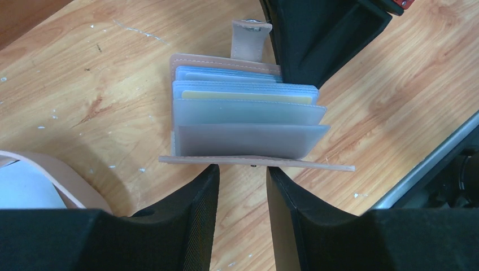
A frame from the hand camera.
Measure how far the card holder @ (188, 73) is from the gripper's fingertips. (Unit: millimetres)
Answer: 64 millimetres.
